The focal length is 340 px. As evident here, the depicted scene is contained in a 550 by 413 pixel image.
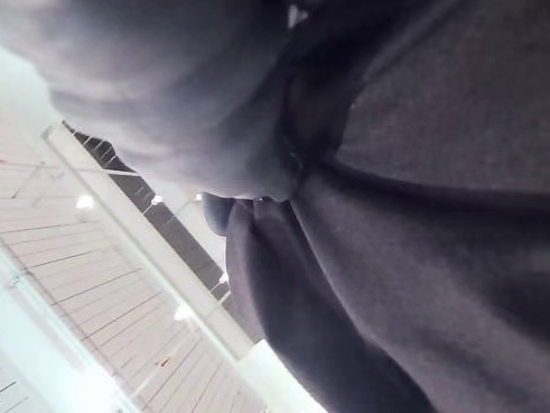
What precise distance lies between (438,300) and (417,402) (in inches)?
1.14

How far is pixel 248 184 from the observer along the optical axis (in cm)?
7.5

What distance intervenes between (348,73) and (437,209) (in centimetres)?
3.1

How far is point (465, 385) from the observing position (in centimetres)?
6.7

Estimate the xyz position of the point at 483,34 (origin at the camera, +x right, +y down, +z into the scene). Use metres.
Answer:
(0.034, -0.028, 0.057)

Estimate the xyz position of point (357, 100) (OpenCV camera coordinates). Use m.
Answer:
(0.016, -0.021, 0.068)

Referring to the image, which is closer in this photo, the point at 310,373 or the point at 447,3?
the point at 447,3

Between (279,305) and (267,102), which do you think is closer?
(267,102)

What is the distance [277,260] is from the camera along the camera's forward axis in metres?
0.09

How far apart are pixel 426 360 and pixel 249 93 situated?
65 millimetres

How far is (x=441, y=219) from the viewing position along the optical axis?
62 millimetres

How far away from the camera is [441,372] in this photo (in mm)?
69

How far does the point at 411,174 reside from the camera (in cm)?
6.6

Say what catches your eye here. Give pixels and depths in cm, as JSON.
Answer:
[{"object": "black cloth", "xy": [481, 227], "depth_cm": 6.0}]

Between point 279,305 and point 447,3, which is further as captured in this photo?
point 279,305

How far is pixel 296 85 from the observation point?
0.237 ft

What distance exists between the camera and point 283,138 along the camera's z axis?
0.246 feet
